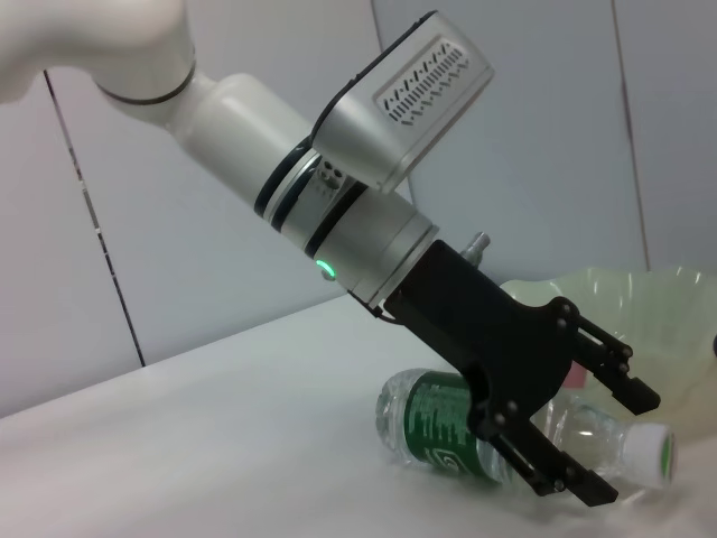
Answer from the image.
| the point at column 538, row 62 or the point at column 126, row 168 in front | The point at column 538, row 62 |
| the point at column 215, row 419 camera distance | 61 cm |
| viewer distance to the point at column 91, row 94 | 76 cm |
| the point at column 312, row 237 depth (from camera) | 34 cm |
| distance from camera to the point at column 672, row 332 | 55 cm |
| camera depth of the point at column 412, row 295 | 33 cm |
